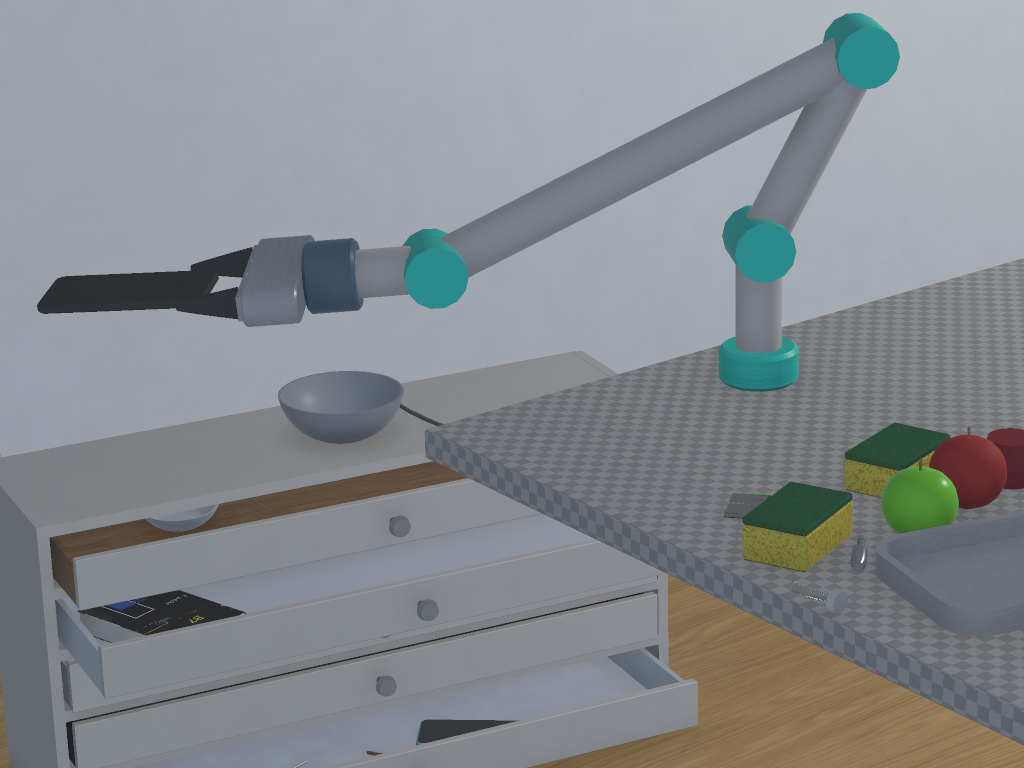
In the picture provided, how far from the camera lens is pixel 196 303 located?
2608 mm

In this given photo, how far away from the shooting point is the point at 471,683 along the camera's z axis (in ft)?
12.444

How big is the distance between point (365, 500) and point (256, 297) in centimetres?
99.7

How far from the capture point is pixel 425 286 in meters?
2.611

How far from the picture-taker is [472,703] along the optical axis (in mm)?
3898

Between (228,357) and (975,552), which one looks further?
(228,357)

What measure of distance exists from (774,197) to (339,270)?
41.8cm

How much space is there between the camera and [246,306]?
2.579m

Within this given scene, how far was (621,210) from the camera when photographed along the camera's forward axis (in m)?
4.717

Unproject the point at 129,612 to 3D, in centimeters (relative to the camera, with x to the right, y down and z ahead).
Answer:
(-47.6, 28.4, 353.6)

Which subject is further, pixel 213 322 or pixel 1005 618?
pixel 213 322

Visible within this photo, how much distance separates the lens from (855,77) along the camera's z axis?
8.648 feet

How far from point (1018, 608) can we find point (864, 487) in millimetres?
296

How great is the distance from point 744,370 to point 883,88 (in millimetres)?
2246

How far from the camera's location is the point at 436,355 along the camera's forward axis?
4646 millimetres

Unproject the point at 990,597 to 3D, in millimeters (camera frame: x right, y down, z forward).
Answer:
(381, 170, 2261)

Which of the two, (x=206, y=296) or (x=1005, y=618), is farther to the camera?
(x=206, y=296)

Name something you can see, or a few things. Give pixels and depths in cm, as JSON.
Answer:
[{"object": "plug", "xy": [859, 555], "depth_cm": 232.1}, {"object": "sponge", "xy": [797, 526], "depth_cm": 231.7}]
